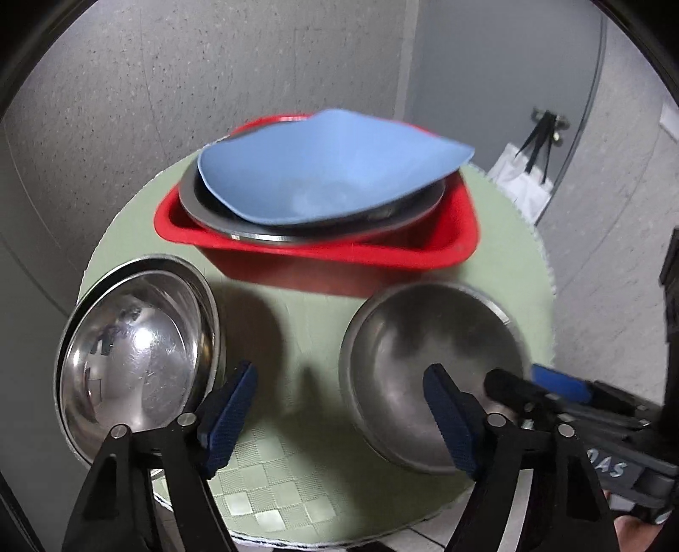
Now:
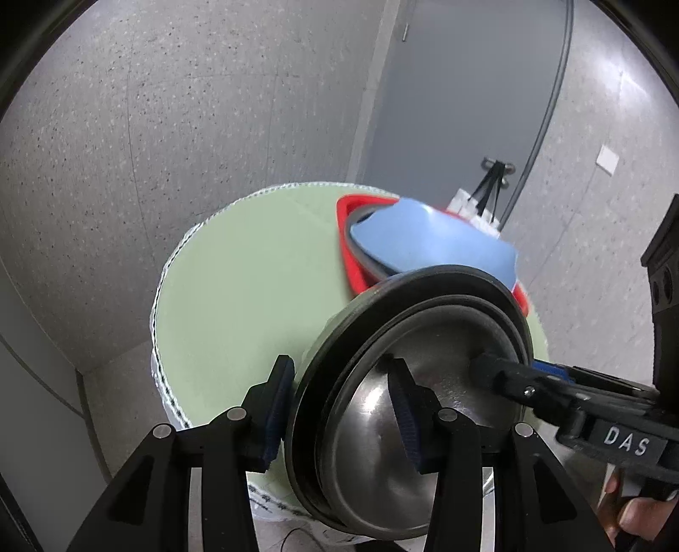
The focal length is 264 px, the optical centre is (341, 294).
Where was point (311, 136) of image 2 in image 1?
[341, 87]
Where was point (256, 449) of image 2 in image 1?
on the gripper
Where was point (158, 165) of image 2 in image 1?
[182, 123]
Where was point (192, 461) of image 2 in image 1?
on the gripper
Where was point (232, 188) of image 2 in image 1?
hidden
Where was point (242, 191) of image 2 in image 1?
hidden
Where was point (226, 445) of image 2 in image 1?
on the gripper
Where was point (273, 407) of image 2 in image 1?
on the gripper
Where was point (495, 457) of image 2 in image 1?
on the gripper
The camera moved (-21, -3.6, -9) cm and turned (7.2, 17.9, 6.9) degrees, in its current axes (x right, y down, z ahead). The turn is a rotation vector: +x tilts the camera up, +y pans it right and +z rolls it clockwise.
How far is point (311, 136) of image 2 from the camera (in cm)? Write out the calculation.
Same point in image 1: (341, 87)
Lens distortion: too large to triangulate
Depth by eye ≈ 86.9 cm
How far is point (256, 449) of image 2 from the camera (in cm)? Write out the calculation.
Same point in image 1: it moves with the camera, so can't triangulate
Depth by eye ≈ 7.0 cm
